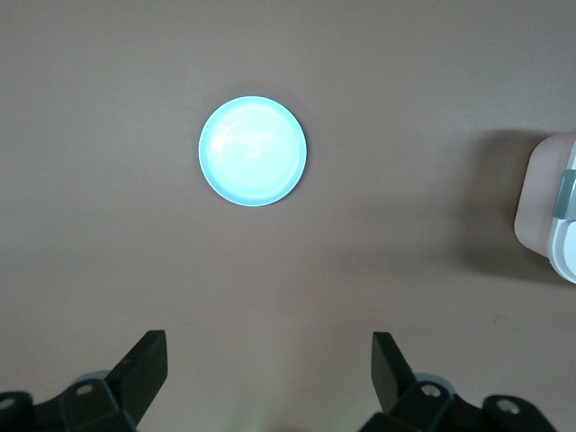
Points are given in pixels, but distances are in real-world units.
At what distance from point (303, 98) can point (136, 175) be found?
0.328m

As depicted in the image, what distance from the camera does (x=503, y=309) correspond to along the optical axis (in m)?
0.636

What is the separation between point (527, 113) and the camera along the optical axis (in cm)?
58.2

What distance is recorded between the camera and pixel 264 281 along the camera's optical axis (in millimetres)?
647

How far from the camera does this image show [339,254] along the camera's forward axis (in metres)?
0.633

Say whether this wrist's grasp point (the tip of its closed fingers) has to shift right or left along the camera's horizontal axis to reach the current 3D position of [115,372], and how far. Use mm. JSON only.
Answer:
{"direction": "left", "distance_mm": 49}

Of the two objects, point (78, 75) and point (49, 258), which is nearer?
point (78, 75)

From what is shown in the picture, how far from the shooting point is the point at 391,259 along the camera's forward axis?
2.069 ft

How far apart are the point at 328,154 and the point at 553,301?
49.1 centimetres

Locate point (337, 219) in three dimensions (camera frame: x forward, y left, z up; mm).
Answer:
(623, -82, 1)

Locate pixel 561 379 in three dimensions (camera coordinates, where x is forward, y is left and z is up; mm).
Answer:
(652, -509, -300)

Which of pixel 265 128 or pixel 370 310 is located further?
pixel 370 310

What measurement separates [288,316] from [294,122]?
352 mm

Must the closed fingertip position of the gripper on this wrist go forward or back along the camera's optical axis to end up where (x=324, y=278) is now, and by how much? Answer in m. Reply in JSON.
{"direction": "forward", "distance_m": 0.477}

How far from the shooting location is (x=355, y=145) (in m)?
0.602

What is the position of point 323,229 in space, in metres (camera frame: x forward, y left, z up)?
(0.627, -0.059, -0.016)

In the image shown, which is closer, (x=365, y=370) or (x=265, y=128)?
(x=265, y=128)

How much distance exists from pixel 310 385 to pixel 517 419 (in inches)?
25.42

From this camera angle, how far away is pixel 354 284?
641 millimetres

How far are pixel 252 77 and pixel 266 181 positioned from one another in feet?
0.581

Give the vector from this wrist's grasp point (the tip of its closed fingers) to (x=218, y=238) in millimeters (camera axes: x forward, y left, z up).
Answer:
(474, 122, 29)

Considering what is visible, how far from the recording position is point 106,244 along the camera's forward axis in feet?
2.131

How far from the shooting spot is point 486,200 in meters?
0.607

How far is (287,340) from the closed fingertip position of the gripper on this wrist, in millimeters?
527

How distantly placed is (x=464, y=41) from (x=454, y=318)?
0.481 meters
